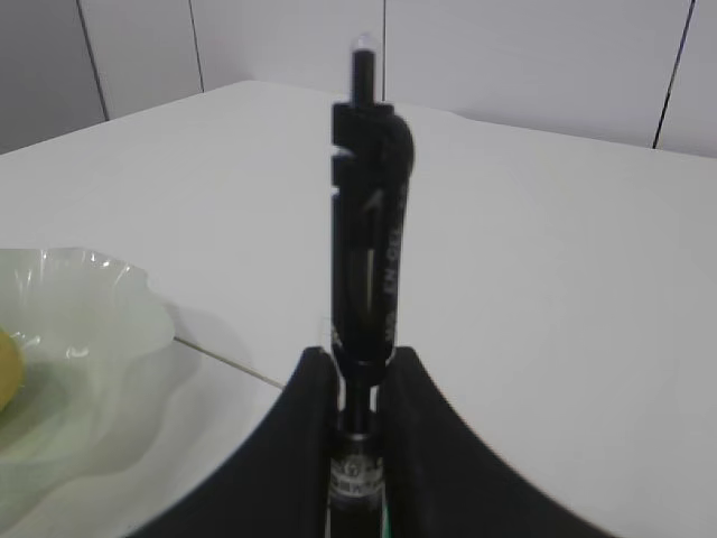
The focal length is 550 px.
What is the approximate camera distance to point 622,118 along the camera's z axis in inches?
28.63

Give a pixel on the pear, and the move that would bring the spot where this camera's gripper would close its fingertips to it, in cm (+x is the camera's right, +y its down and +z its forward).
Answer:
(6,364), offset (-19.1, 3.8, 17.9)

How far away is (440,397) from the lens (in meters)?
0.094

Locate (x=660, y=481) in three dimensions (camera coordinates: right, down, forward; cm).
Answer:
(15.0, 11.7, 27.7)

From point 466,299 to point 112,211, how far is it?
36.6 centimetres

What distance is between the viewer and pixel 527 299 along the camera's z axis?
1.368ft

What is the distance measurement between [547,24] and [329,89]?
14.92 inches

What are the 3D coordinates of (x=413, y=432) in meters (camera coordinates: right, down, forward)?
(0.008, 0.028, 0.083)

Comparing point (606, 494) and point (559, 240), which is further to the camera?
point (559, 240)

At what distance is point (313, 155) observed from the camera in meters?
0.693

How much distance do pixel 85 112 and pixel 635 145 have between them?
1.182 meters

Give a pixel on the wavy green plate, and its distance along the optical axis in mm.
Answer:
(101, 324), 352 mm

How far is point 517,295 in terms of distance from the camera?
422 millimetres

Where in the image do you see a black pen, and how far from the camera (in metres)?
(369,224), 0.102 metres

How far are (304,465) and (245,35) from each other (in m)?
1.042

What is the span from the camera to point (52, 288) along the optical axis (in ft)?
1.205

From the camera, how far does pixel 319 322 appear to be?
15.52 inches

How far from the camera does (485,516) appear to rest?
6.3 cm

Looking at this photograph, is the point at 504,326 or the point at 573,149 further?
the point at 573,149

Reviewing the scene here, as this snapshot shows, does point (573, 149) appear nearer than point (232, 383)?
No
